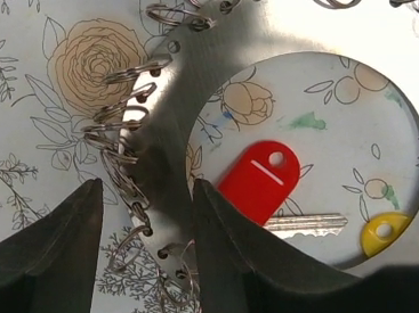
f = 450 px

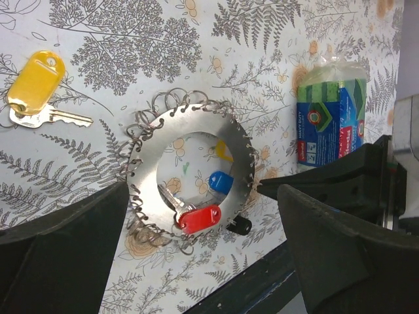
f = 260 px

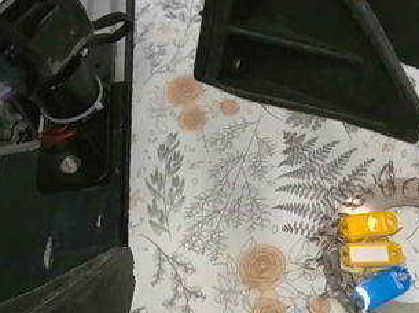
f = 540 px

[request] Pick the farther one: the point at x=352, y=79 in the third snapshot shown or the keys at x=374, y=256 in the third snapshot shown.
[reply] The keys at x=374, y=256 in the third snapshot shown is further.
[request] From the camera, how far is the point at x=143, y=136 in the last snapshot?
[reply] 54.4 centimetres or so.
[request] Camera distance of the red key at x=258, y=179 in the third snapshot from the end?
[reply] The depth is 17.4 centimetres.
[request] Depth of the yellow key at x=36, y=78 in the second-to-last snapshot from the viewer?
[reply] I'd estimate 17.6 centimetres.
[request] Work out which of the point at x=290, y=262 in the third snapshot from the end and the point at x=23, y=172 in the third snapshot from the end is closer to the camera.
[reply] Going with the point at x=290, y=262 in the third snapshot from the end.
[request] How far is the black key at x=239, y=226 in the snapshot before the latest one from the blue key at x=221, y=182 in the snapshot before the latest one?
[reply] They're about 7.0 centimetres apart.
